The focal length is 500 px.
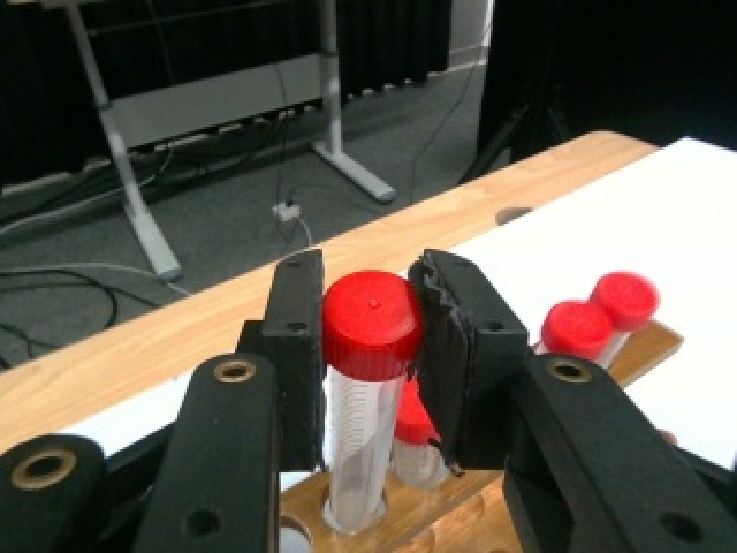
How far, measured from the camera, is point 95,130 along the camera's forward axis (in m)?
1.815

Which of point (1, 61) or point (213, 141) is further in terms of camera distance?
point (213, 141)

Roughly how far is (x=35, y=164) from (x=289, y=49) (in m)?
1.072

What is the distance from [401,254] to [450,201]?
10.8 cm

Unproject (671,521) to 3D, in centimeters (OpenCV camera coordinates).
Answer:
(2.9, 2.4, 5.0)

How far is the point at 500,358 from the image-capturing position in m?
0.073

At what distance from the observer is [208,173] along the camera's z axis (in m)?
1.862

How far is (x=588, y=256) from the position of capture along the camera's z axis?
422 mm

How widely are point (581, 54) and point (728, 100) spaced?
0.413 meters

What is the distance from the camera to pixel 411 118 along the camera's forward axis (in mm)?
2220

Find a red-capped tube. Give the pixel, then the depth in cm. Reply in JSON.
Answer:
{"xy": [369, 330], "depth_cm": 8.1}

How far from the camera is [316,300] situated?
0.274 ft

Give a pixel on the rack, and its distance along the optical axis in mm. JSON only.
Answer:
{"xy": [413, 521], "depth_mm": 169}

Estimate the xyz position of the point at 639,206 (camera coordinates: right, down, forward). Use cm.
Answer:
(24.8, -6.5, 48.1)

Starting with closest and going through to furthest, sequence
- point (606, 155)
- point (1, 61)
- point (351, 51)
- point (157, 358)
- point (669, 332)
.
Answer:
1. point (669, 332)
2. point (157, 358)
3. point (606, 155)
4. point (1, 61)
5. point (351, 51)

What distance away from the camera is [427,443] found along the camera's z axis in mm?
150

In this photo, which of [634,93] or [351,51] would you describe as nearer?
[634,93]

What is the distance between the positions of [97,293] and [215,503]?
148.6 cm

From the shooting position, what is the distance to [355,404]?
0.091 m
